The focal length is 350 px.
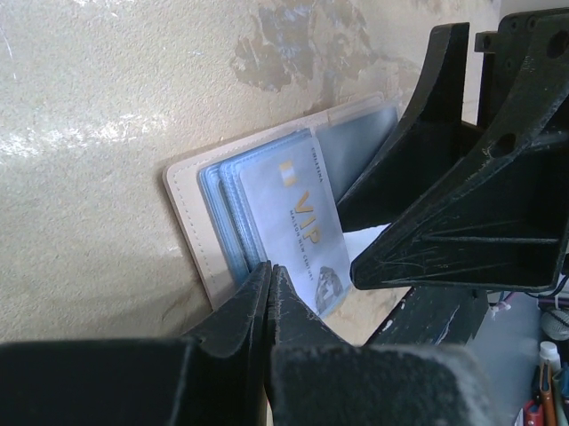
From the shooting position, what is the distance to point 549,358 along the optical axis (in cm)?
64.1

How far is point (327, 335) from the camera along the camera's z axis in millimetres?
77

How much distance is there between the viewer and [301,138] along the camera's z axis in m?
0.17

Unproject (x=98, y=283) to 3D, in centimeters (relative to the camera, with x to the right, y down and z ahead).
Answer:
(-6.4, 2.3, 11.4)

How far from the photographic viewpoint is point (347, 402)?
0.097 feet

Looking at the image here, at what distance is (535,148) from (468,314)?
0.30 m

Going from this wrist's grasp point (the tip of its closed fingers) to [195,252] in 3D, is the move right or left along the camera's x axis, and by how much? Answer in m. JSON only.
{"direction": "left", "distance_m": 0.030}

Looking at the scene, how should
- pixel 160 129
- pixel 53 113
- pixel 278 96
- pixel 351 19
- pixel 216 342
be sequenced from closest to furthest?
pixel 216 342 < pixel 53 113 < pixel 160 129 < pixel 278 96 < pixel 351 19

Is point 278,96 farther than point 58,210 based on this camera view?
Yes

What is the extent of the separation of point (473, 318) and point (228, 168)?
35.7cm

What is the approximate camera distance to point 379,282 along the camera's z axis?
5.90 inches

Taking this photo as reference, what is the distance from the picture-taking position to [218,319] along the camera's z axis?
3.44 inches

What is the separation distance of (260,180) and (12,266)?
0.293 feet

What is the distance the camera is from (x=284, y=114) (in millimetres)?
177

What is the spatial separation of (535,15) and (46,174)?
0.601ft

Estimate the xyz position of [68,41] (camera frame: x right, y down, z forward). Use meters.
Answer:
(-0.070, -0.055, 0.108)

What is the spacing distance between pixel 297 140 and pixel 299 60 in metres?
0.05

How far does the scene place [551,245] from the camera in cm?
13.3

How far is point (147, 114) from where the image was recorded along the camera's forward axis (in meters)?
0.13

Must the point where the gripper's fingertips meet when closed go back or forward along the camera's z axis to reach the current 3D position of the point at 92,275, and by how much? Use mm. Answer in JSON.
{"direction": "back", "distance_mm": 35}

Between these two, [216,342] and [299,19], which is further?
[299,19]

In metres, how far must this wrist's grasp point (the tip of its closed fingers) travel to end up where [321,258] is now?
0.04

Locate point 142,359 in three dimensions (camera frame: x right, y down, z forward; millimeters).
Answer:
(-14, 13, 32)

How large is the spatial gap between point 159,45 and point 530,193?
155 millimetres

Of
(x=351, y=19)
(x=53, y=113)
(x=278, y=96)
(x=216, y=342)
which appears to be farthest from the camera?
(x=351, y=19)

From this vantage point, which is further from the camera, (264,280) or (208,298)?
(208,298)

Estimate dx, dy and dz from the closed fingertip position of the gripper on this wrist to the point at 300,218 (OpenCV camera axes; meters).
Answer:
(0.013, -0.023, 0.017)
